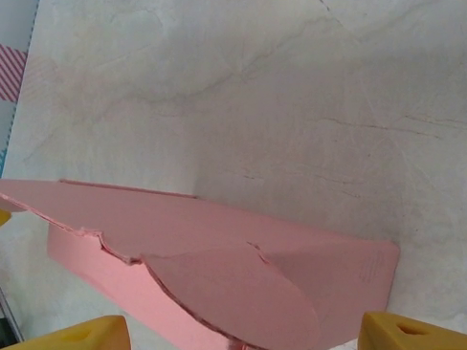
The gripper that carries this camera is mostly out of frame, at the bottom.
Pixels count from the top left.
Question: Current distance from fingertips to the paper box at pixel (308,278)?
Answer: 1.5 in

